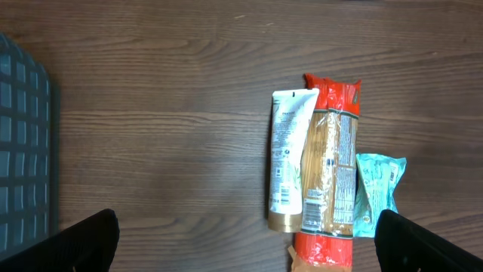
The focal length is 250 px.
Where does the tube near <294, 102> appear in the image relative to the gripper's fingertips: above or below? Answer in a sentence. The tube near <294, 102> appears above the gripper's fingertips in the image.
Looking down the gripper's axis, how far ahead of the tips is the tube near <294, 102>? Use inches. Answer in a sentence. For the fingertips to be even with the tube near <294, 102>, the arm must advance 11.3 in.
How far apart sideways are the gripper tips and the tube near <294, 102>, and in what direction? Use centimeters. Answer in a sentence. Measured left/right from the fingertips, the tube near <294, 102> sits 7.8 cm right.
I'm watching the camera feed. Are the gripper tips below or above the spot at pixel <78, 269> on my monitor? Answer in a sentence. In the image, the gripper tips are above the spot at pixel <78, 269>.
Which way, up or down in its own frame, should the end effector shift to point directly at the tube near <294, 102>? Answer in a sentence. To aim directly at the tube near <294, 102>, the end effector must shift, in its own frame, down.
